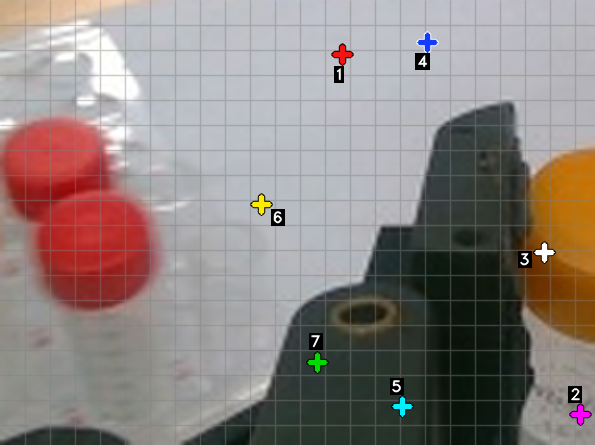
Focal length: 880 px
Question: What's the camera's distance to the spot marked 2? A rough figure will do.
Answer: 13 centimeters

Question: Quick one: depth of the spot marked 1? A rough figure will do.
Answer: 41 centimeters

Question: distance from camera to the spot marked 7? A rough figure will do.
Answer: 7 centimeters

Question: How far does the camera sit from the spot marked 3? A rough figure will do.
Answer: 10 centimeters

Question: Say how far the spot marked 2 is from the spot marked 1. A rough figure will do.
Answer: 30 centimeters

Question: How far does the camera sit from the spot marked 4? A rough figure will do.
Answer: 42 centimeters

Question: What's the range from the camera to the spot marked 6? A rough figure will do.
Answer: 35 centimeters

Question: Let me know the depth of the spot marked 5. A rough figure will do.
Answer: 6 centimeters

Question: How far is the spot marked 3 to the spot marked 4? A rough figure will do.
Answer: 33 centimeters

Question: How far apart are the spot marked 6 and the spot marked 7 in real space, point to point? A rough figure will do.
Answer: 28 centimeters

